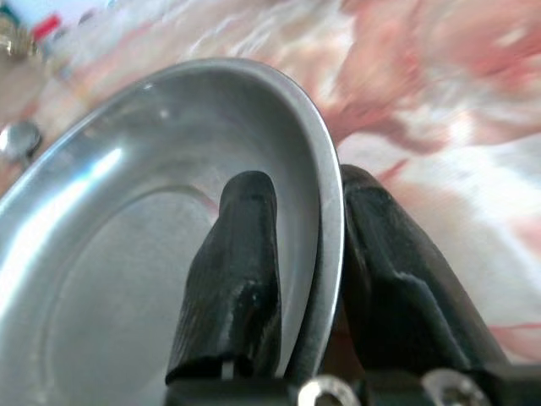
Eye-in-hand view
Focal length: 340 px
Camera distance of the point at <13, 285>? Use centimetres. 16.6 centimeters
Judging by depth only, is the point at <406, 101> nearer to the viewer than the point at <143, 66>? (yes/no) Yes
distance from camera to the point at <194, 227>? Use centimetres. 14.7 centimeters
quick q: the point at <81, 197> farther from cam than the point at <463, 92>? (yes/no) Yes
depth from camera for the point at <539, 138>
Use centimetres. 10.6 centimeters
